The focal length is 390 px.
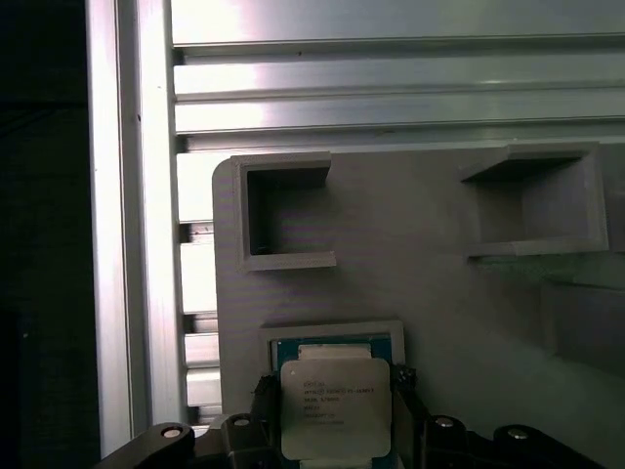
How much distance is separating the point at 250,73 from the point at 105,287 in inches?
4.51

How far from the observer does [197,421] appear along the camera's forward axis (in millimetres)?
169

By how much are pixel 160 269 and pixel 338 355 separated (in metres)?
0.085

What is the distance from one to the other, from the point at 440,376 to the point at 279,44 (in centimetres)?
16.4

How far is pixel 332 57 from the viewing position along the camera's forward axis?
178 millimetres

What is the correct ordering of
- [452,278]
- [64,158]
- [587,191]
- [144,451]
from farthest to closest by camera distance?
[64,158]
[452,278]
[587,191]
[144,451]

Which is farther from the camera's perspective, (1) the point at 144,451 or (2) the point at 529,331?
(2) the point at 529,331

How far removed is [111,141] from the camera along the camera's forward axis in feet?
0.556

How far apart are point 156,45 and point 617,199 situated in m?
0.219

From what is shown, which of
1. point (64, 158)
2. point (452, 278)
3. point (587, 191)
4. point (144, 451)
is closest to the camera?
point (144, 451)

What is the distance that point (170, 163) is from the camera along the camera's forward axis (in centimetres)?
17.1

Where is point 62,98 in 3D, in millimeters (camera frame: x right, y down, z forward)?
(-648, -368, 994)

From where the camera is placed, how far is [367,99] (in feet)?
0.579

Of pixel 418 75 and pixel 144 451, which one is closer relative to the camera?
pixel 144 451

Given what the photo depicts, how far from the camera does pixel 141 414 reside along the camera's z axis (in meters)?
0.168

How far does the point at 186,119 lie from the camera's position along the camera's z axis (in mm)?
173

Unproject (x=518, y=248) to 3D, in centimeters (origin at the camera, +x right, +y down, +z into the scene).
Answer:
(7.1, 0.3, 13.2)

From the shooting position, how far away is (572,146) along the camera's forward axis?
0.435 ft

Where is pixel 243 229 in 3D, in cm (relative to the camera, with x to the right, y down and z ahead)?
(-2.2, -0.3, 12.6)

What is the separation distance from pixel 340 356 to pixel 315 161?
75 mm

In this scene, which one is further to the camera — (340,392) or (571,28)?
(571,28)

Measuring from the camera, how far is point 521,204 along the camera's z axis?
6.64 inches

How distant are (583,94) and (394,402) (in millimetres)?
167
